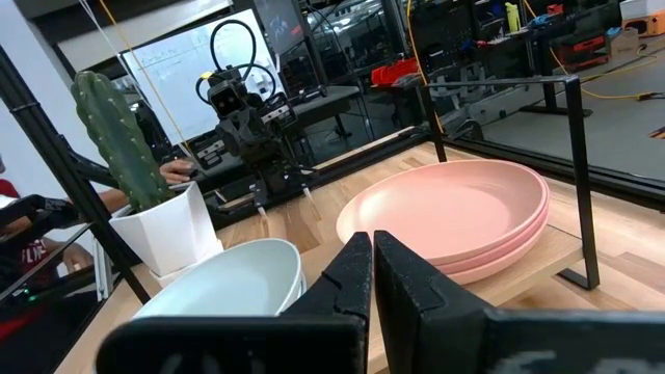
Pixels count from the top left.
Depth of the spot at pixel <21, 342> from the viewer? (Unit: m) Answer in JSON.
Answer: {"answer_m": 0.57}
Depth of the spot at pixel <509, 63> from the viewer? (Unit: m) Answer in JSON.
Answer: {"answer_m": 3.66}
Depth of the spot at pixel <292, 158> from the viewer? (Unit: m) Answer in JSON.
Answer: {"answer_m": 0.77}
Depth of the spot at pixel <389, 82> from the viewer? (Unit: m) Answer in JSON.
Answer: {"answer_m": 3.06}
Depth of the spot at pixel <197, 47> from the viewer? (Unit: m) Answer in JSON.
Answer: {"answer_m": 3.07}
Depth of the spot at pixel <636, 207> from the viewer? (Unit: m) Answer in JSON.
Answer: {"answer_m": 0.36}
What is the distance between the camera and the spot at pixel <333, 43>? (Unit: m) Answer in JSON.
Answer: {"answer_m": 3.31}
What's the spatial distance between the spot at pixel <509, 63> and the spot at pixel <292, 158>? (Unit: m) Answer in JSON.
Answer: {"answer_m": 3.72}
